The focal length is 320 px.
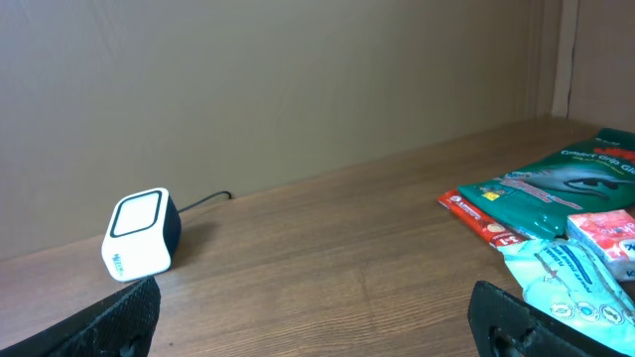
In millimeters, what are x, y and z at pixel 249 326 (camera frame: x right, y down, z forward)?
(-68, 157, 337)

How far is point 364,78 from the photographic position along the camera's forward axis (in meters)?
0.584

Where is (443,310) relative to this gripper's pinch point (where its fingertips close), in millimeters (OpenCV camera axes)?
(121, 91, 207)

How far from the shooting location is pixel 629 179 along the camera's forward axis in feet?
1.282

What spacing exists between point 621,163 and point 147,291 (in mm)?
564

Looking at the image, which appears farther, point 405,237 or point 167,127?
point 167,127

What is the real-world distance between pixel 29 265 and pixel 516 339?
765mm

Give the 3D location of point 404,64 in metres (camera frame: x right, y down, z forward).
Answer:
(0.164, -0.205, 0.585)

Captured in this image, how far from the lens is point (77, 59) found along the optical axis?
19.90 inches

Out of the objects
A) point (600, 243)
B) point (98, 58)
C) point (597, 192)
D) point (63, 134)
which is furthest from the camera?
point (63, 134)

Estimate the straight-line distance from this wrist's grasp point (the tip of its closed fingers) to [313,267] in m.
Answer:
0.315

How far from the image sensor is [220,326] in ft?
1.135

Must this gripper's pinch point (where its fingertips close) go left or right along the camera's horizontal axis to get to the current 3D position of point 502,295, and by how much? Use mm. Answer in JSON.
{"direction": "right", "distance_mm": 48}

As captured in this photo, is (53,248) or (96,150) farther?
(53,248)

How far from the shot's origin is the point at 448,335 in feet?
0.912

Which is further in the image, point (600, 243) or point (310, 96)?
point (310, 96)

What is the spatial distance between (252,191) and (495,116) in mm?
517

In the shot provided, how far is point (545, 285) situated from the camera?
268mm

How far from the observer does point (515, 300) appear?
0.077 m

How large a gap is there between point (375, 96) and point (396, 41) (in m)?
0.101

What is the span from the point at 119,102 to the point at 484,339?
61.2 centimetres

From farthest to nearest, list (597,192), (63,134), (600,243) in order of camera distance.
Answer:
(63,134) → (597,192) → (600,243)

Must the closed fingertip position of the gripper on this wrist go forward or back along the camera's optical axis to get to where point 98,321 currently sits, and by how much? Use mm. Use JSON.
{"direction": "back", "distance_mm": 26}

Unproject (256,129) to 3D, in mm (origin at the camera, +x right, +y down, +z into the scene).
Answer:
(-107, -88, 592)

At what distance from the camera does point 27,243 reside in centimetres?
61.7

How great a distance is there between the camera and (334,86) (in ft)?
1.909

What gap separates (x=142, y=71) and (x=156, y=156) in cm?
14.7
